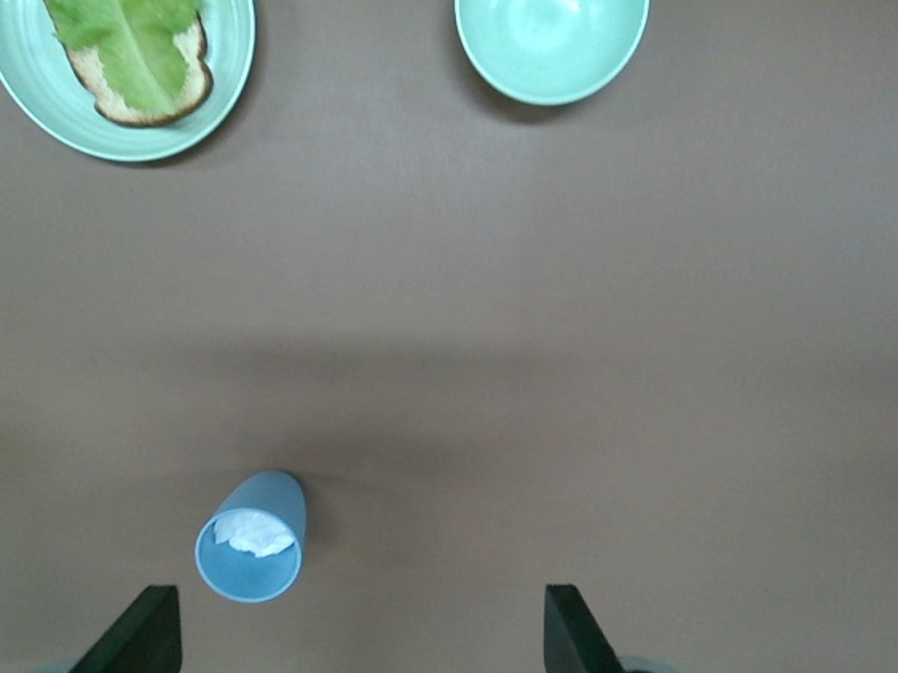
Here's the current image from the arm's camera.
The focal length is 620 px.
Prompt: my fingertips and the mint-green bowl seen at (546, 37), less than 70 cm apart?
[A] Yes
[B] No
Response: A

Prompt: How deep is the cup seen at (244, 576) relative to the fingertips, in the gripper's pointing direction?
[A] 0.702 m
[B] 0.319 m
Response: B

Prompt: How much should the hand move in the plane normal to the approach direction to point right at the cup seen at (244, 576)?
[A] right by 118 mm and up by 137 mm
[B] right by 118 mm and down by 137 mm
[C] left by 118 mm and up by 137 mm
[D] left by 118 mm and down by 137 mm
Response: D

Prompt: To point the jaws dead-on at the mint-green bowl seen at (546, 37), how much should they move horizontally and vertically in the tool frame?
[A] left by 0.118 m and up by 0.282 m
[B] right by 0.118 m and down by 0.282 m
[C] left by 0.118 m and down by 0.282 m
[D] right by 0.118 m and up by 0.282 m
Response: D

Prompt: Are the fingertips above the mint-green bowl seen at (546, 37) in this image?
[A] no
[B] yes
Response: A

